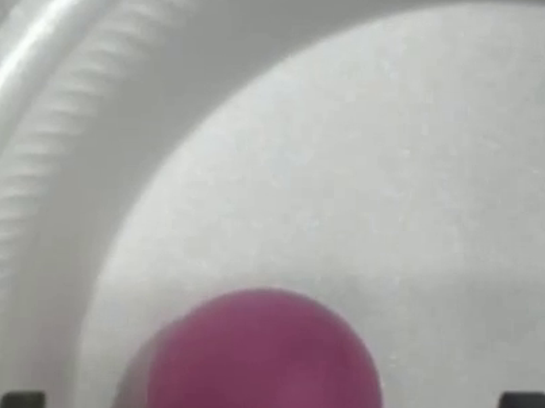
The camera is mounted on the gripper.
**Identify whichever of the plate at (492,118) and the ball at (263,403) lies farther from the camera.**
The plate is deeper.

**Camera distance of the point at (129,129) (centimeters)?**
The camera is 17.7 cm from the point at (129,129).

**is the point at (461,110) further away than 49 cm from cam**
No

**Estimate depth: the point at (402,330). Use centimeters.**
Somewhere near 20.4 cm.

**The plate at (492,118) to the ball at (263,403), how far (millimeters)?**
Approximately 72 mm.

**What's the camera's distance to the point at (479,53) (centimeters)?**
19.9 cm from the camera.

